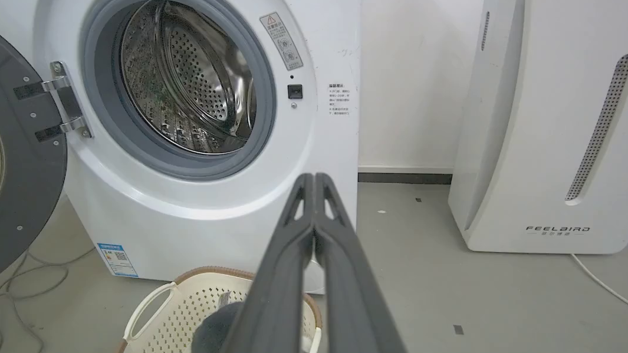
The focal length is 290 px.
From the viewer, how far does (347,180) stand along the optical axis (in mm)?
491

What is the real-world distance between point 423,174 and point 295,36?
2.566 feet

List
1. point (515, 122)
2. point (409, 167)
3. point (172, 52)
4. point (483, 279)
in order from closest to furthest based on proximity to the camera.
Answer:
point (515, 122), point (483, 279), point (172, 52), point (409, 167)

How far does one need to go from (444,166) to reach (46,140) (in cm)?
105.9

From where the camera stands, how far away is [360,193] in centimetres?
105.9

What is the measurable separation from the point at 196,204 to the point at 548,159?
2.366 feet

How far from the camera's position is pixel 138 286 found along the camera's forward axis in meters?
0.732

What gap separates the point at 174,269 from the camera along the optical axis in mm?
675

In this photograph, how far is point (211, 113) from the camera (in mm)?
886

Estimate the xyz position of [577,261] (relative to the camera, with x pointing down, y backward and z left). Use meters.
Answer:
(0.213, -0.717, -0.659)

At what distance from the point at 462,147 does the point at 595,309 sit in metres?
0.453

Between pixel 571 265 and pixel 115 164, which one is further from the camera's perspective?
pixel 571 265

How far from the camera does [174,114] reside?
82.7 centimetres

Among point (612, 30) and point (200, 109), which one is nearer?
point (612, 30)

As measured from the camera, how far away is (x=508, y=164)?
0.606 metres

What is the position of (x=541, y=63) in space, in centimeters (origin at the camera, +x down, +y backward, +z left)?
(-19.9, -49.8, -40.1)

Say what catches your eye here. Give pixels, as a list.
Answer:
- white cable (611, 291)

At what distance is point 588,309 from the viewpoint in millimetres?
613
